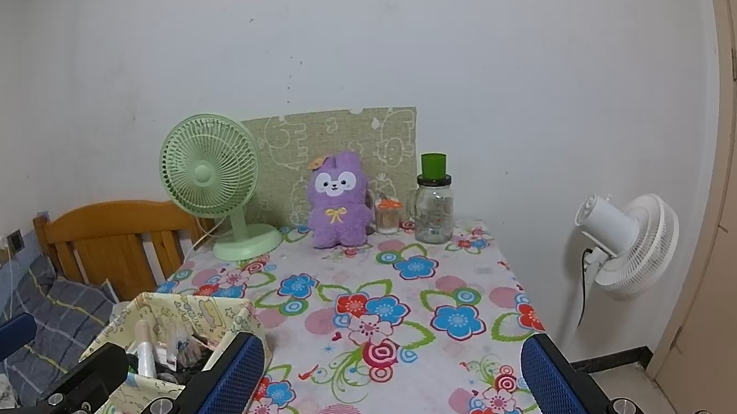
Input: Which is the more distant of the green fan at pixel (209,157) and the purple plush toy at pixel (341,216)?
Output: The purple plush toy is the more distant one.
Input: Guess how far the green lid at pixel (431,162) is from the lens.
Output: The depth is 65.0 cm.
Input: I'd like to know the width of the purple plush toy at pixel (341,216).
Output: About 12.6 cm, judging by the image.
